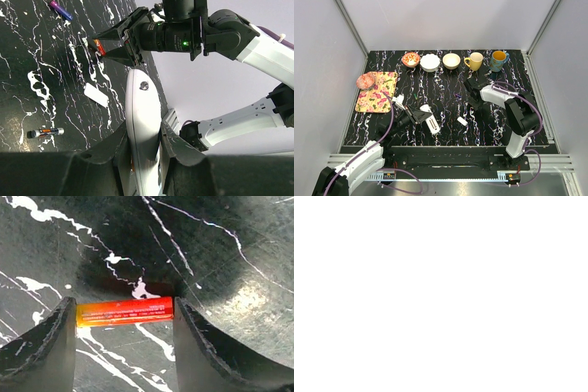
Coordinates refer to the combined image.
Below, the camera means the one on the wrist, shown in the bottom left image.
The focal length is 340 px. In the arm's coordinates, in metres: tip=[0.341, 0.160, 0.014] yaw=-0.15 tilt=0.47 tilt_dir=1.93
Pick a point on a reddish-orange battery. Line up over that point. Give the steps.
Reddish-orange battery: pixel (125, 311)
Spot straight below the gripper: (127, 309)
Gap right in the image ≈ 0.000 m
Gap up in the image ≈ 0.001 m
Image right, in the arm's axes = (cos(yaw), sin(yaw)) = (cos(-0.15), sin(-0.15)) = (0.989, -0.149)
Image up, in the arm's axes = (-sin(yaw), cos(yaw)) = (0.149, 0.989)
Move = gap right · image right + gap up · image up = 0.000 · (0.989, -0.149) + 0.001 · (0.149, 0.989) = (0.000, 0.001) m
New position = tip + move = (0.341, 0.160) + (0.000, 0.001) = (0.341, 0.161) m
Length of the move = √(0.000² + 0.001²) = 0.001 m
Already lined up (within 0.02 m)? 0.001 < 0.02, so yes
